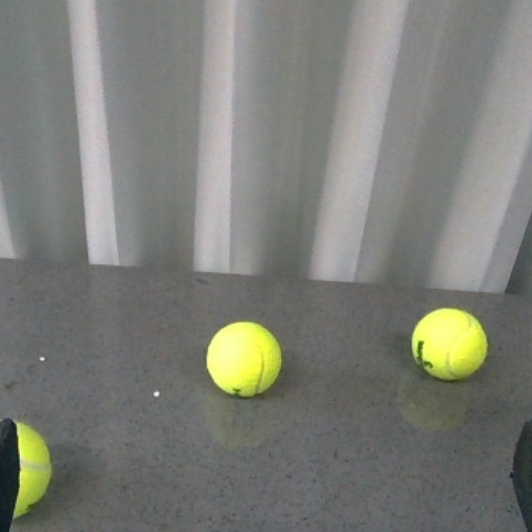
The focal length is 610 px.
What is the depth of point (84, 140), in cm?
68.6
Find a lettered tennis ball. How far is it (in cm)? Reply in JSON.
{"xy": [242, 351], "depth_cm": 52.9}
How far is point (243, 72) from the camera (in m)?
0.632
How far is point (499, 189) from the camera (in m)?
0.683
